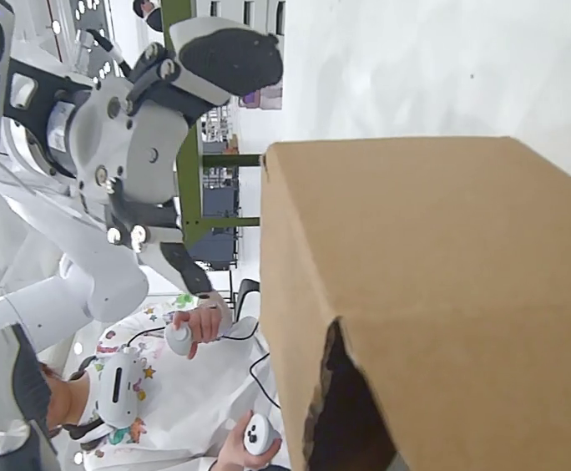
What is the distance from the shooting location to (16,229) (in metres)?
5.264

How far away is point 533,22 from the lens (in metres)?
0.130

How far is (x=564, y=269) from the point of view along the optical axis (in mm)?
80

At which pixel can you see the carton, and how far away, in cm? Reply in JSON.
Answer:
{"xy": [492, 312], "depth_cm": 7.3}

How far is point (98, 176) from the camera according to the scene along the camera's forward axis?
231 millimetres

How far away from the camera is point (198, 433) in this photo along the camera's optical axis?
2.466 feet

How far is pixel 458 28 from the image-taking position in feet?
0.553

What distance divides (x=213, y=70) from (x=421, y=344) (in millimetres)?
177

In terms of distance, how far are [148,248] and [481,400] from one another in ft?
0.651

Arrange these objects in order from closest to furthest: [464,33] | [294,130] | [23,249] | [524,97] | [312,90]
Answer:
[524,97] → [464,33] → [312,90] → [294,130] → [23,249]

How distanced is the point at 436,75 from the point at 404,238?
12.3 centimetres

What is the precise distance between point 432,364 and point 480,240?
38mm

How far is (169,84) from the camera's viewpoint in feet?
0.679

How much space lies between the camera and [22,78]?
23.3cm

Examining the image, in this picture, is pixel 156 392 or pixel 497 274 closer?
pixel 497 274

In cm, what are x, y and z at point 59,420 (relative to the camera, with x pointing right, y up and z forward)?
(-49.3, -39.5, 75.8)

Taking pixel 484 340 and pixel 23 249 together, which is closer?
pixel 484 340

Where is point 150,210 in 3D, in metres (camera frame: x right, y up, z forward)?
(-0.082, 0.016, 0.234)
